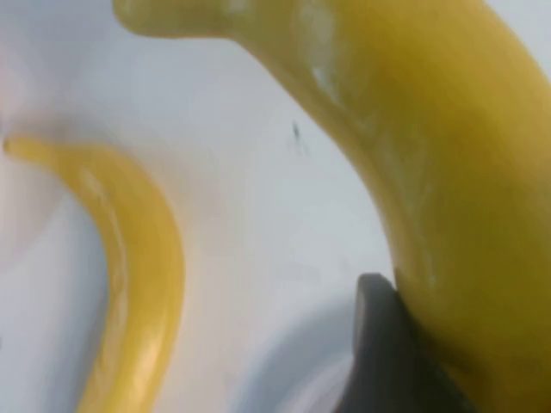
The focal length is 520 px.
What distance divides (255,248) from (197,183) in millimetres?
45

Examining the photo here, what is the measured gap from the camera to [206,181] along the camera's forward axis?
10.59 inches

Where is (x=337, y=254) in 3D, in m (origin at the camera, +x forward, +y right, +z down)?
(0.276, 0.037, 0.022)

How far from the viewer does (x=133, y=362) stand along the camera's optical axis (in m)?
0.261

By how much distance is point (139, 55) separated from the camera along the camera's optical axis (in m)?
0.266

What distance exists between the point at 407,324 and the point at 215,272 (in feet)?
0.614

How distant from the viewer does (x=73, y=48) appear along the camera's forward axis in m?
0.263

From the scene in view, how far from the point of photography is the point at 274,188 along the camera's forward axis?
27.2 cm

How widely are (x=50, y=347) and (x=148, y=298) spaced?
0.058 metres

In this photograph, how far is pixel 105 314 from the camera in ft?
0.881

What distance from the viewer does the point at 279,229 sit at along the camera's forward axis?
0.273 meters

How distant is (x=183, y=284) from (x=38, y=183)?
89 mm

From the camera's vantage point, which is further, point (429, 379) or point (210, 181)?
point (210, 181)

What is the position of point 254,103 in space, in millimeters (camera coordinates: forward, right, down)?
(270, -7, -57)

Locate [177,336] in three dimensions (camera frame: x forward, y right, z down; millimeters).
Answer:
(270, -47, 65)

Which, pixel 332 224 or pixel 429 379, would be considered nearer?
pixel 429 379

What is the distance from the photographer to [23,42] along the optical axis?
261 mm

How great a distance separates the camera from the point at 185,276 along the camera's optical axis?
27.0cm

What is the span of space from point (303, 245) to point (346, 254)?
0.077 ft

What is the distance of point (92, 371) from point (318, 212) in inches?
5.60
